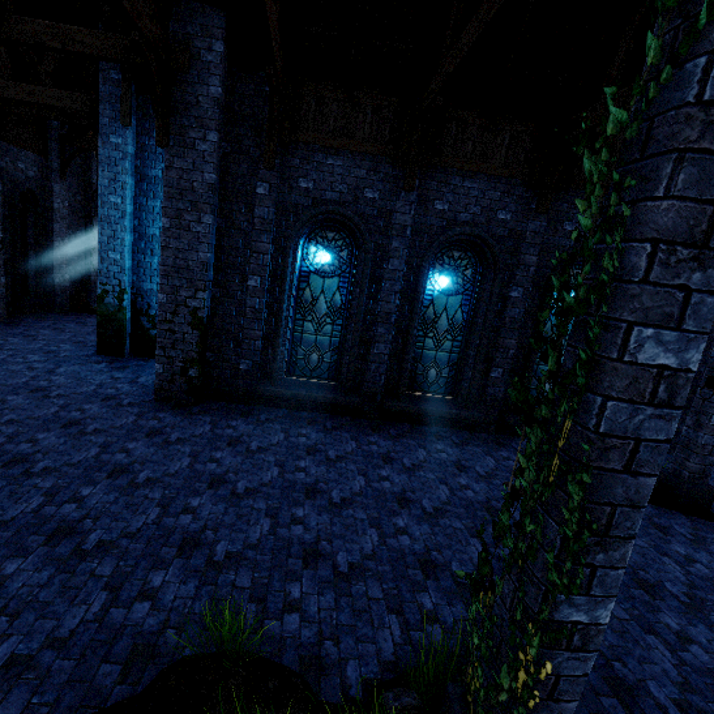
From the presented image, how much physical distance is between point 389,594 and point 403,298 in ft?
21.3

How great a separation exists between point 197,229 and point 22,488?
18.2 feet

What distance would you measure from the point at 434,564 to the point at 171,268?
7384 mm

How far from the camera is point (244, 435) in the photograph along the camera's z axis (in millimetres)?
8227

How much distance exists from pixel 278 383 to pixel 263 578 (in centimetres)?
558

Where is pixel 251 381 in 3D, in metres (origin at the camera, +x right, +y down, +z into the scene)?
(-2.51, 0.59, 9.73)

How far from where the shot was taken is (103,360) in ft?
37.8

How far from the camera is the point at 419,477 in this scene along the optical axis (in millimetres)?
7742

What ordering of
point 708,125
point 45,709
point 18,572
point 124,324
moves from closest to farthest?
point 708,125, point 45,709, point 18,572, point 124,324

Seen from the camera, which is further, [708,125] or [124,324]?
[124,324]

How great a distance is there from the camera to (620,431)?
2.27 metres

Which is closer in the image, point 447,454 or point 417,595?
point 417,595

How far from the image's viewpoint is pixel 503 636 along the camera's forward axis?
282cm

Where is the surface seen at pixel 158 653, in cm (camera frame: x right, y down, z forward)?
(-177, 264, 356)

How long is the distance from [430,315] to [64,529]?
27.0ft

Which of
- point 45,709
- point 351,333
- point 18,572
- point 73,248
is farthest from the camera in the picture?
point 73,248

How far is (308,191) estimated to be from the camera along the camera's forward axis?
902 centimetres

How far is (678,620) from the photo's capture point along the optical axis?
5212 millimetres

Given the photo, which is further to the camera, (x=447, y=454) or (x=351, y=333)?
(x=351, y=333)

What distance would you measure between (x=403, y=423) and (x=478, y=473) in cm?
250

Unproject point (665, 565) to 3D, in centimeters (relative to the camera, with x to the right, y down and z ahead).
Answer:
(449, 306, 631)

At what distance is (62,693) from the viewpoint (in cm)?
309

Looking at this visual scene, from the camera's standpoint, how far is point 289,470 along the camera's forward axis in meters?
7.15
